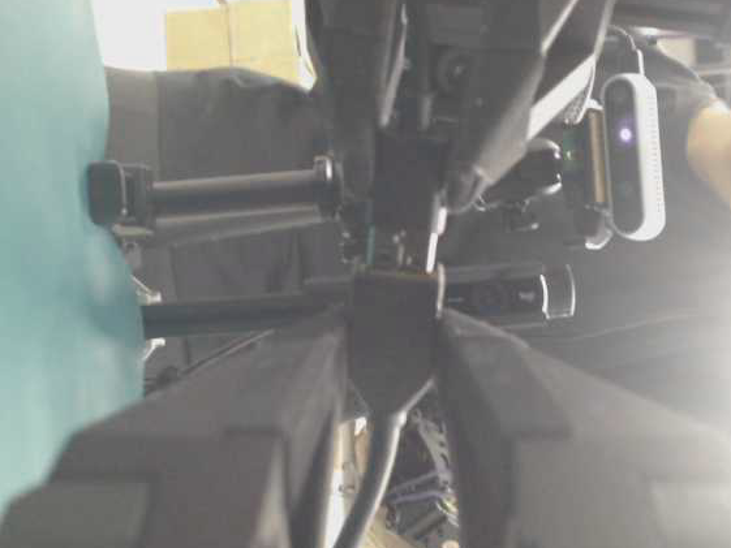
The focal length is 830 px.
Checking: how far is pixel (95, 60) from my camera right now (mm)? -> Close to 472mm.
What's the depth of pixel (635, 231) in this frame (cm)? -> Roughly 45.0cm.
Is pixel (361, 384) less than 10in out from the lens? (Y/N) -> Y
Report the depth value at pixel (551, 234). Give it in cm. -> Maybe 48.6cm.
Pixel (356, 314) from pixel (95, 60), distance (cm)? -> About 37.1cm.
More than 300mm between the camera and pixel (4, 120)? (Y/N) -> Y
